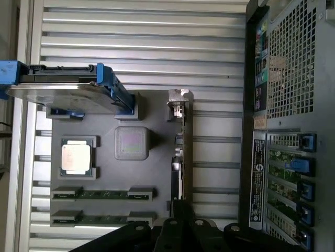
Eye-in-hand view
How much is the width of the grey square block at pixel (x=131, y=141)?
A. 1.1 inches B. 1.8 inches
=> A
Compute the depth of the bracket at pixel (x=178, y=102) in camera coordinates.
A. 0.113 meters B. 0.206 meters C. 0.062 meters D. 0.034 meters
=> B
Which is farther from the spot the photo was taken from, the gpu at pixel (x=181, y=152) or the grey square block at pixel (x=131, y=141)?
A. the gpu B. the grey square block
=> A
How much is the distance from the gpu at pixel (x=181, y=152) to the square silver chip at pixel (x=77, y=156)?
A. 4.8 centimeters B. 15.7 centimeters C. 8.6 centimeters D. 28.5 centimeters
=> B
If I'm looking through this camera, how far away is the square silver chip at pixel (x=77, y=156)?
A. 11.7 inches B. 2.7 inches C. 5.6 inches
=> A
